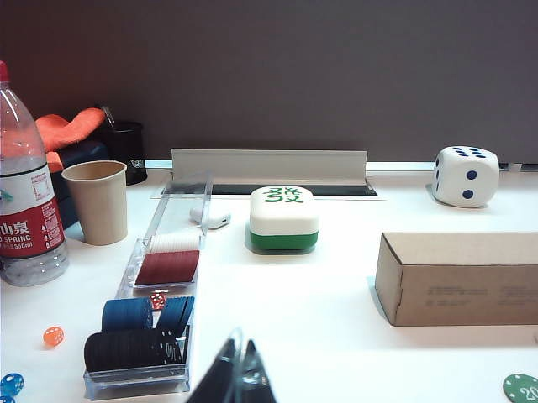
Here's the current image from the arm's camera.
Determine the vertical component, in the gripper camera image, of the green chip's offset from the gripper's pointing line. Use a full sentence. The up/down move of the end effector in its own frame that lines it up with the green chip is 19 centimetres down.
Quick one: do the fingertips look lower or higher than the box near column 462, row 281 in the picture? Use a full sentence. The fingertips are lower in the picture.
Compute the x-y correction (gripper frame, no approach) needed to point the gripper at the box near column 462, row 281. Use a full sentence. To line the gripper up with the box near column 462, row 281 in its own frame, it should move 18 centimetres to the right and 15 centimetres down.
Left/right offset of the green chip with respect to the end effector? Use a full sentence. Lining my fingers up with the green chip takes a sideways move of 20 centimetres to the right.
